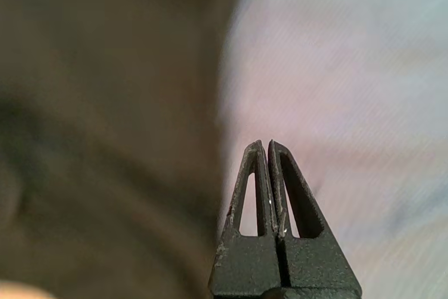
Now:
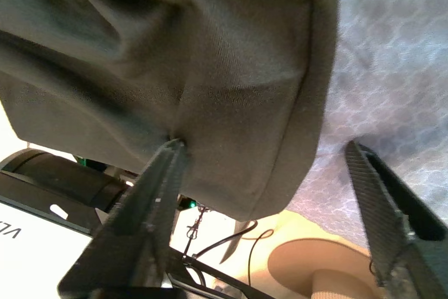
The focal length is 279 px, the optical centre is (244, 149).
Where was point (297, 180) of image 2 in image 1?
out of view
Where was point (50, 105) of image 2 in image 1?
out of view
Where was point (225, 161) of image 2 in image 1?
out of view
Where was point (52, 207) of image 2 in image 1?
out of view
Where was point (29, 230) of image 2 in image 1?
out of view
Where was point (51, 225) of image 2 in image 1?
out of view
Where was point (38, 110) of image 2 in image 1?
out of view
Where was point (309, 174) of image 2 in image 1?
out of view
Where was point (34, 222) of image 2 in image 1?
out of view
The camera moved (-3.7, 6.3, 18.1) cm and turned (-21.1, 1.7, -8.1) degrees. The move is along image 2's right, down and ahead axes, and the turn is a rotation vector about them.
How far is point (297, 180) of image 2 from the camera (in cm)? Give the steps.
Same point in image 1: out of view, so can't triangulate
Depth by eye ≈ 12.0 cm
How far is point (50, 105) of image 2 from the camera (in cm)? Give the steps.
Same point in image 1: out of view, so can't triangulate
Depth by eye ≈ 13.8 cm
